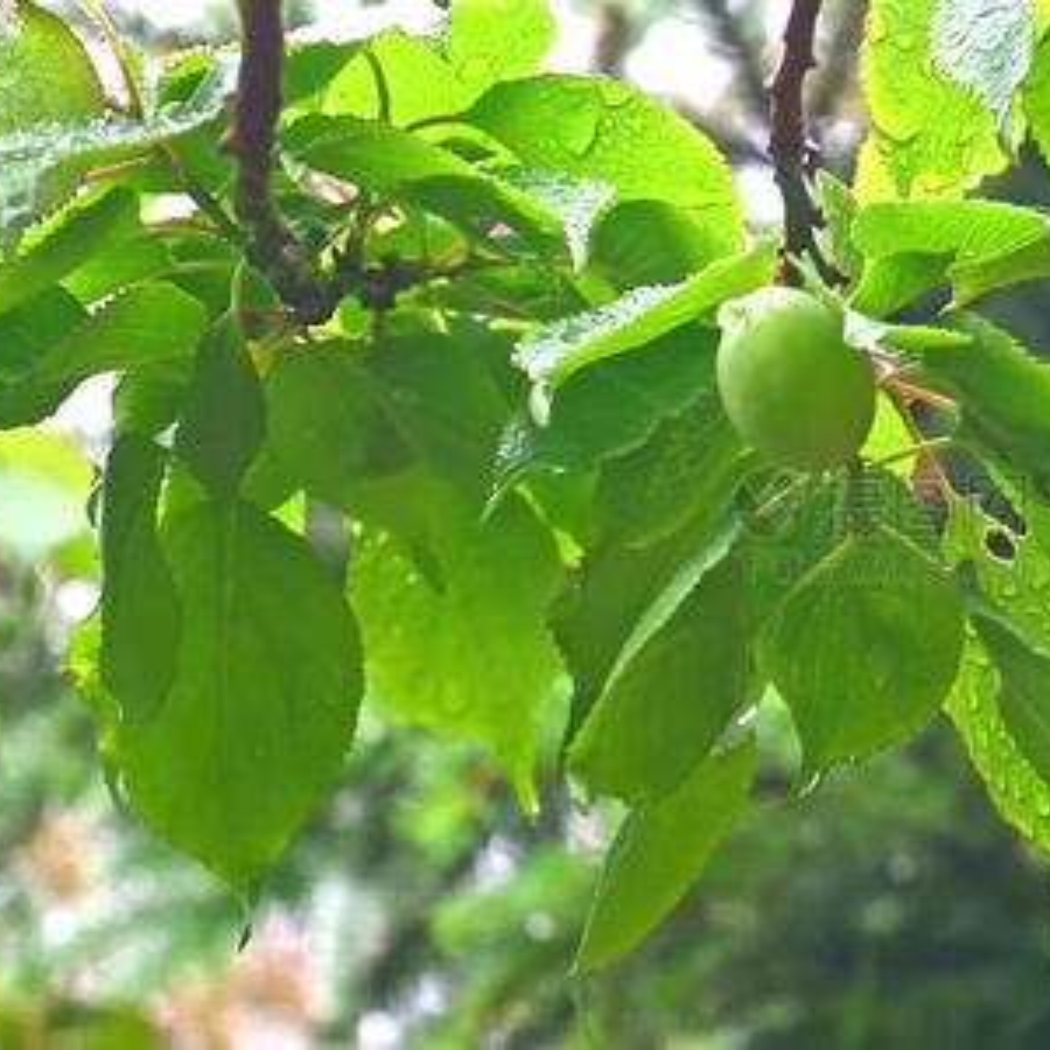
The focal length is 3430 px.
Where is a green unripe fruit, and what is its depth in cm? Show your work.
Position in the image: (792, 379)
Opposite edges: (747, 295), (841, 463)
Apparent span = sqrt((841 - 747)^2 + (463 - 295)^2) = 193 px
Actual span ≈ 3.2 cm
Distance from the camera = focal length * actual span / apparent span = 3430 * 3.2 / 193 = 56.9 cm
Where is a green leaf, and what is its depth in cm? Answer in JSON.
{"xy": [985, 715], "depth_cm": 66.7}
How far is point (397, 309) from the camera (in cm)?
71.0
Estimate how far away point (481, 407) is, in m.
0.676
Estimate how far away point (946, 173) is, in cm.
73.2
